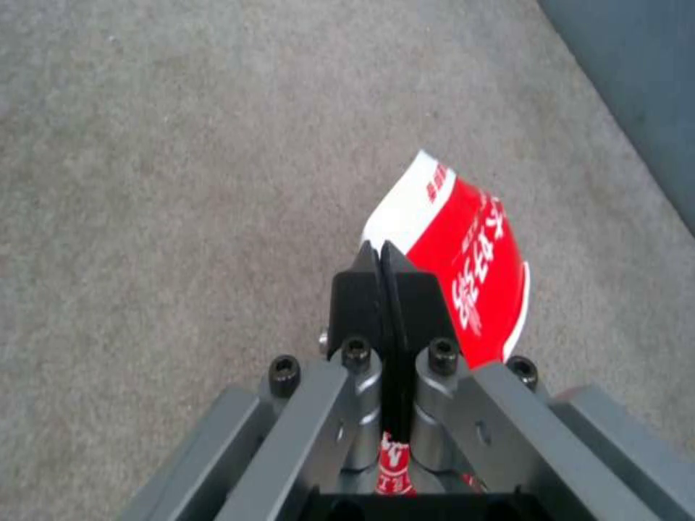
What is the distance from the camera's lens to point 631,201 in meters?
0.307

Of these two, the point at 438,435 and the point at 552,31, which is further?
the point at 552,31

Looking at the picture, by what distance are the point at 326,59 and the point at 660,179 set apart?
32.3 centimetres

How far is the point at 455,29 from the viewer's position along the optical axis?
37.7cm

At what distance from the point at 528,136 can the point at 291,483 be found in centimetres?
33.1

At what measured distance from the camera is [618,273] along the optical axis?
264 mm

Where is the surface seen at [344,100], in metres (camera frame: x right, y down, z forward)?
(-0.003, -0.098, 0.286)

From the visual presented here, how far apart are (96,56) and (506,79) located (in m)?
0.358

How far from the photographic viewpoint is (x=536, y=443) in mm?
65

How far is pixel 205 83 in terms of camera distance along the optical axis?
0.860ft

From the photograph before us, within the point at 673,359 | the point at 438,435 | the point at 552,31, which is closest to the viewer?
the point at 438,435

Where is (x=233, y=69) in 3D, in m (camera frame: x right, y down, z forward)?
(-0.090, -0.112, 0.275)

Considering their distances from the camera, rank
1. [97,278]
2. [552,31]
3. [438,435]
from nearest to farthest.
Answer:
[438,435]
[97,278]
[552,31]

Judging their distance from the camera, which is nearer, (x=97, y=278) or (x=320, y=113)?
(x=97, y=278)

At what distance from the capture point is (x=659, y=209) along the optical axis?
311mm

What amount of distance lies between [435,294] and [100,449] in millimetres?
149

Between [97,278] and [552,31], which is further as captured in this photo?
[552,31]

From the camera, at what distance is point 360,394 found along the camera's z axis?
0.091 meters

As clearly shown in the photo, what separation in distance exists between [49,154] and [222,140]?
0.099 m

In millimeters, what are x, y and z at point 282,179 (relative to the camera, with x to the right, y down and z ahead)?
(-44, -41, 237)

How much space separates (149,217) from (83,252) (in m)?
0.035

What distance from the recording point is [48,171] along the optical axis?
0.669ft

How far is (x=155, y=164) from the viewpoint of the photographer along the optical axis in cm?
22.1
